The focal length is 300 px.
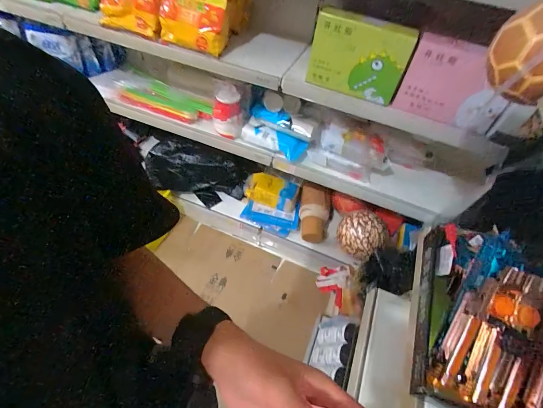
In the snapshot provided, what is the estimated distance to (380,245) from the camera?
121.1cm

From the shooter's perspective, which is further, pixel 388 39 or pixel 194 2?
pixel 194 2

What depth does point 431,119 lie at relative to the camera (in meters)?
0.885

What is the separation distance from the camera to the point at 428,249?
1.852 ft

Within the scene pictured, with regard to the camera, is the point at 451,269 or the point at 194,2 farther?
the point at 194,2

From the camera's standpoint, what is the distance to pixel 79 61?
4.693ft

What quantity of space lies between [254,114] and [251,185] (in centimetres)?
39.5

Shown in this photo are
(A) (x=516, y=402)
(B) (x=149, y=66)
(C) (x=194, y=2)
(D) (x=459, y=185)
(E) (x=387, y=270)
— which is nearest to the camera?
(A) (x=516, y=402)

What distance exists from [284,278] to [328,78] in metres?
0.982

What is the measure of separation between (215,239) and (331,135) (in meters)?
0.875

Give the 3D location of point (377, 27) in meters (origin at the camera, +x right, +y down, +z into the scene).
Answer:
(0.272, -0.450, 0.767)

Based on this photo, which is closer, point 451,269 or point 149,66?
point 451,269

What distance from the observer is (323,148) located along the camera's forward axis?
1141 mm

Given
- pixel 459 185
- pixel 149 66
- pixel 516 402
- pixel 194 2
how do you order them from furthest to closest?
pixel 149 66
pixel 459 185
pixel 194 2
pixel 516 402

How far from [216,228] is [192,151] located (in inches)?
17.30

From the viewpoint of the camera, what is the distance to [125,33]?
1.070m

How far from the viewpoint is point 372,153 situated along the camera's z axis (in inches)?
43.75

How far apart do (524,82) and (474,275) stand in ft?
0.901

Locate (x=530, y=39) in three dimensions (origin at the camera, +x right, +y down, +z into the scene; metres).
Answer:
(0.334, -0.211, 0.387)

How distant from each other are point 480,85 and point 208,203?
122.6cm

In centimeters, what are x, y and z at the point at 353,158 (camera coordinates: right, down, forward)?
(30.7, -17.1, 112.5)

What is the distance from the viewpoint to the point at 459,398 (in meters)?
0.416

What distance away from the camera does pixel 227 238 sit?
164.7 centimetres
